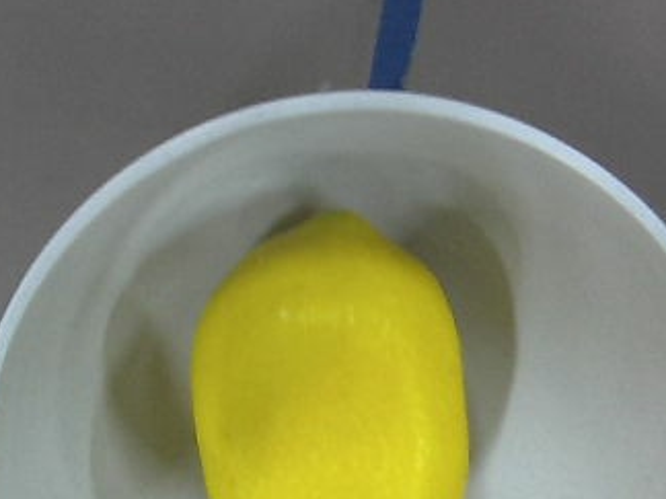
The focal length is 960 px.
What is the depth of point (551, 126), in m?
0.243
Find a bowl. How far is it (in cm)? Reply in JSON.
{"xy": [611, 491], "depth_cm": 21.6}
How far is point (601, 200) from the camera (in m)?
0.178
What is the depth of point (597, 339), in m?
0.212
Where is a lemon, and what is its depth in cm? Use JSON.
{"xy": [327, 354], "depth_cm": 19.5}
